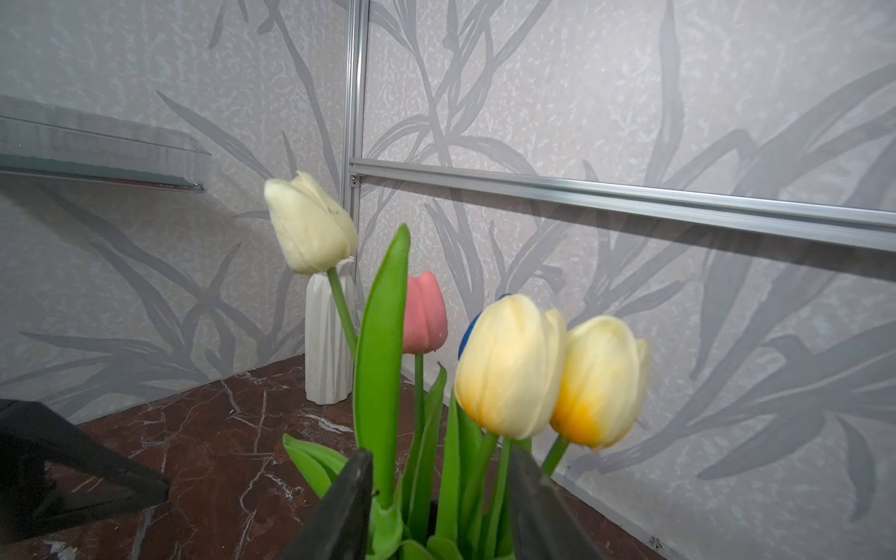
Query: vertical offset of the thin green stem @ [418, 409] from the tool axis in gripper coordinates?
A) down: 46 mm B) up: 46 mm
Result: A
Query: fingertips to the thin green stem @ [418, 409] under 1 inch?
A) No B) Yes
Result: A
